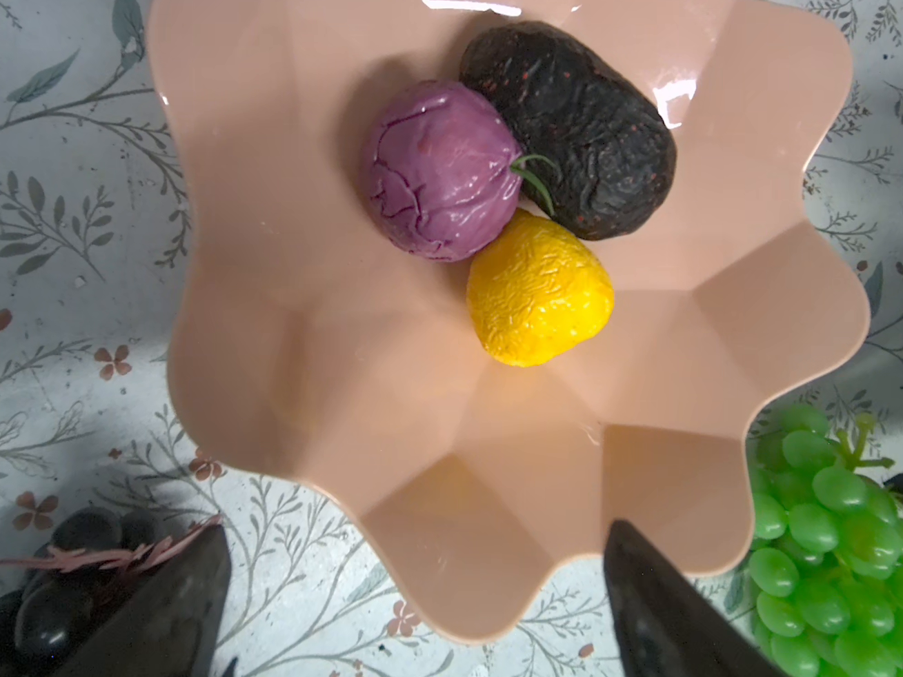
[INFO] the peach-pink fruit bowl @ (338, 385) or the dark bumpy avocado @ (577, 115) nearest fingertips: The peach-pink fruit bowl.
[INFO] gap fingertips the yellow lemon @ (540, 285): 9.2 cm.
[INFO] Cam view up-or-down from the gripper axis for the purple fruit @ (439, 181): Up.
[INFO] the purple fruit @ (439, 181) left-right offset from the jaws: Right: 1.0 cm.
[INFO] gripper approach offset of the purple fruit @ (439, 181): 8.2 cm.
